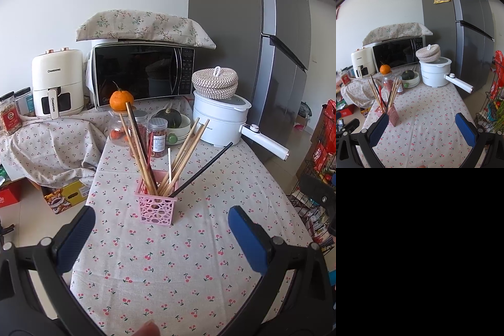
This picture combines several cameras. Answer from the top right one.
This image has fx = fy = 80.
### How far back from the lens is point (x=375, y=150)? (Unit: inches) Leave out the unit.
8.4

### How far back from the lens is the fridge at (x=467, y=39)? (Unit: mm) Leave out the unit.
464

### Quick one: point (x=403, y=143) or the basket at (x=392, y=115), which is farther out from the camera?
basket at (x=392, y=115)

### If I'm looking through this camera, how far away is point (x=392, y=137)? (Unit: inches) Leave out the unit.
11.0

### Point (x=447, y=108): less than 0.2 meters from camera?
No.

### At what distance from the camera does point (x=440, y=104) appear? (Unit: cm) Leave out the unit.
44.0

